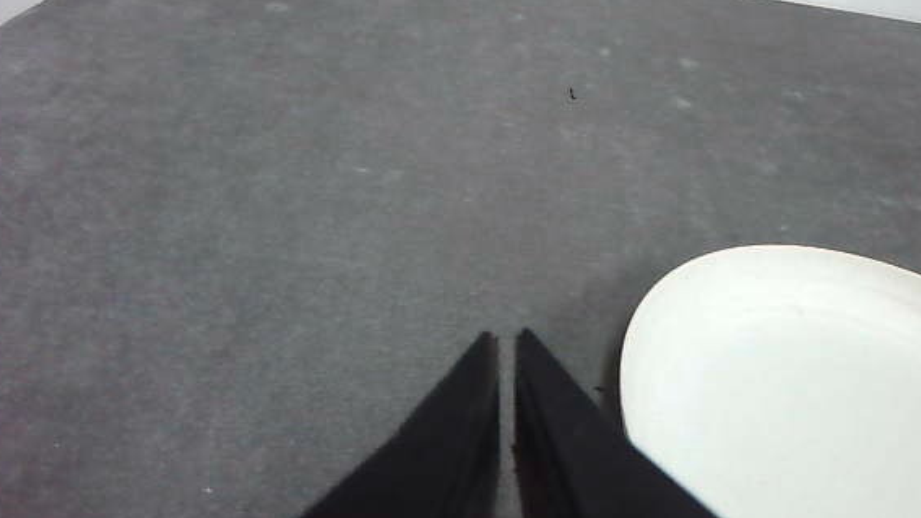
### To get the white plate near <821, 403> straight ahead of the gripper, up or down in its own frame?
down

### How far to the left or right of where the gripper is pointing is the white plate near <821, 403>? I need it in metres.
right: 0.121

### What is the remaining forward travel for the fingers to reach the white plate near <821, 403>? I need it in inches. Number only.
5.3

